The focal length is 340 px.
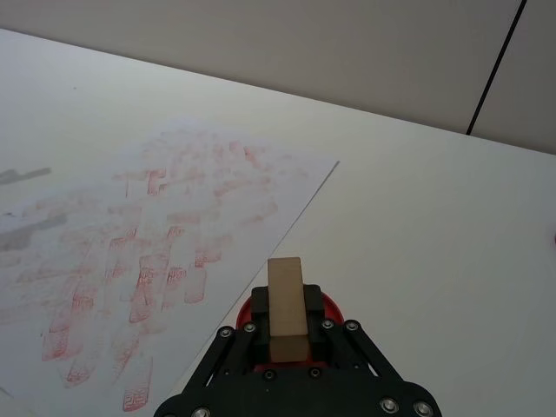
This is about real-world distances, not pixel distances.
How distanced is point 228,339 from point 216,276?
9.8cm

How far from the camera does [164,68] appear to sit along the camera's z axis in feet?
1.83

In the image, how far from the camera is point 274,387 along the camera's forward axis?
0.342 ft

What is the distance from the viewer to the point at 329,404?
97 millimetres

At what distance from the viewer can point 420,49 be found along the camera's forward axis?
41.2cm

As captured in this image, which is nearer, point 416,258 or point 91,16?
point 416,258

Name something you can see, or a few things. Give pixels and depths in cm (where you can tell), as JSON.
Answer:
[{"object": "red disc", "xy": [329, 306]}, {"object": "stamp", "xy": [286, 304], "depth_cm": 15.6}]

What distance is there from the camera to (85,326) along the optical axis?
0.20 meters

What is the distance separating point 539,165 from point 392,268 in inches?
9.69

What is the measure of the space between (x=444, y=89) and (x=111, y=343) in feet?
1.46

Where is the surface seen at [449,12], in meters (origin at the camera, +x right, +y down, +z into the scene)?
(0.191, -0.221, 0.381)

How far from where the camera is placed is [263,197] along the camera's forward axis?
0.30m

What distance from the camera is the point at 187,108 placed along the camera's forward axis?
17.15 inches

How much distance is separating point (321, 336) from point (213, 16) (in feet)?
1.61

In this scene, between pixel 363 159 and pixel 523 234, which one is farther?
pixel 363 159

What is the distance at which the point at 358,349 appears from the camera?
133mm

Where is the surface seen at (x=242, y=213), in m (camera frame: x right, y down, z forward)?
(-0.031, 0.004, 0.287)

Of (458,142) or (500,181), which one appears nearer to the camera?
(500,181)
